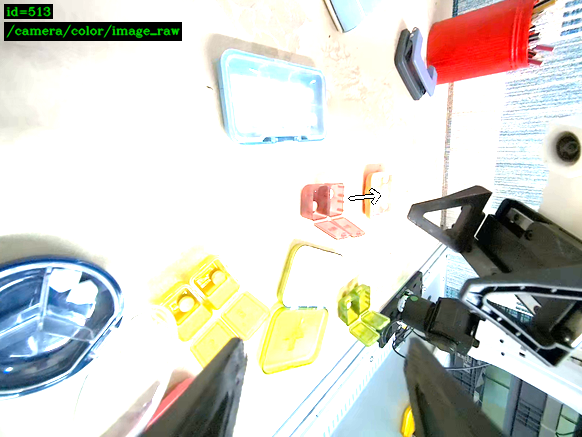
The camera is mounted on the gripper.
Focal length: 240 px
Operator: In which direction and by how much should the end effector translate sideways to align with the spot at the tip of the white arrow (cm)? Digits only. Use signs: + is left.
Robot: -8
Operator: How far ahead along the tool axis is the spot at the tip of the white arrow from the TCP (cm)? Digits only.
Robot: 28
